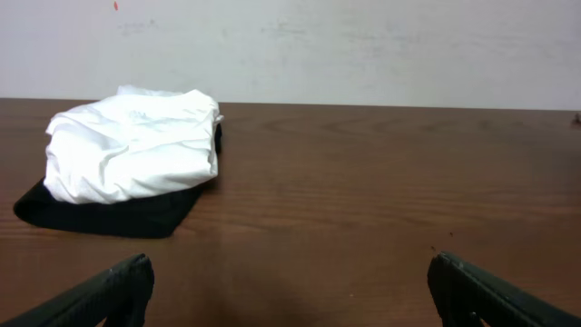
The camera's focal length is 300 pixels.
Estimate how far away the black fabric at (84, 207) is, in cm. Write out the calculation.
True span ≈ 17.4 cm
Edges: (15, 205), (188, 211)
Span in the image = √((188 - 15)² + (211 - 205)²) = 173 px
Distance = focal length × true span / span in the image = 300 × 17.4 / 173 = 30.2 cm
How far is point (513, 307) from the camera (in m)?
0.061
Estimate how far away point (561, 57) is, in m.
0.624
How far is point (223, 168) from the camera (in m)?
0.410
